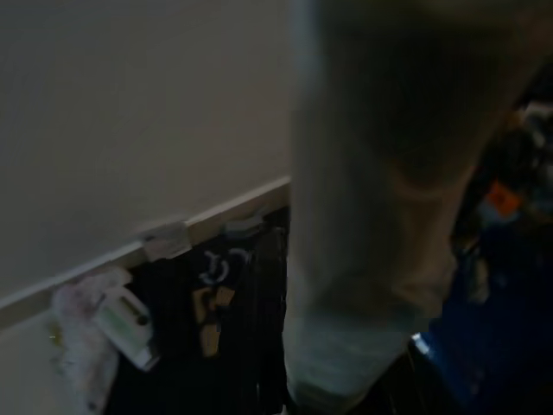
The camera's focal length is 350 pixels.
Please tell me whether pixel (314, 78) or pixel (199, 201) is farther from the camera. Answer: Pixel (199, 201) is more distant.
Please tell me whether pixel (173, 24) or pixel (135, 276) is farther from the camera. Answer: Pixel (135, 276) is more distant.
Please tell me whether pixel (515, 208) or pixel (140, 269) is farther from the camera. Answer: Pixel (140, 269) is more distant.
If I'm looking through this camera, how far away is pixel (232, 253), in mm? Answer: It's 686 mm away.
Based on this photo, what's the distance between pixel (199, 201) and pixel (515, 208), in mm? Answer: Somewhere around 524 mm.
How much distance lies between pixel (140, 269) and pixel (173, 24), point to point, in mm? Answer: ~452 mm
